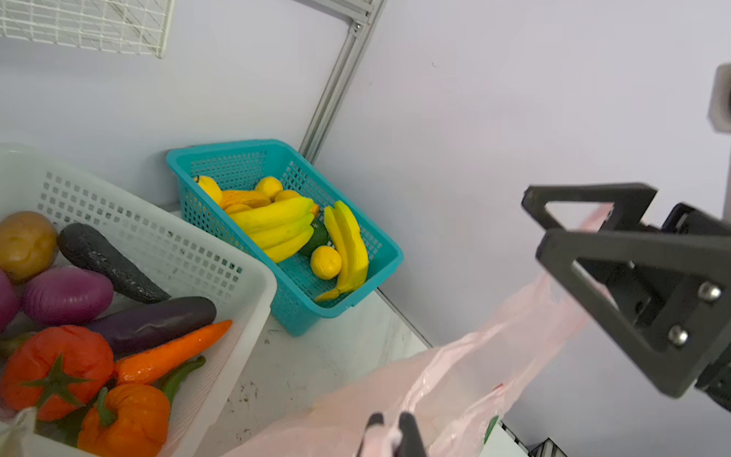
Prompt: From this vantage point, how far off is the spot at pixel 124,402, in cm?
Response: 35.2

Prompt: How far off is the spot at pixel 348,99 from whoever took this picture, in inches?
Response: 30.3

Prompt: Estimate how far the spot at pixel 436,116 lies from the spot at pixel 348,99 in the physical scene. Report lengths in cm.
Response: 20.1

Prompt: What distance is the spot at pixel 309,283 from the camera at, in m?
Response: 0.666

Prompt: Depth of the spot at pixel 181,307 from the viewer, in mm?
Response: 466

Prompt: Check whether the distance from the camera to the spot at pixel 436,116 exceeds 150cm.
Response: No.

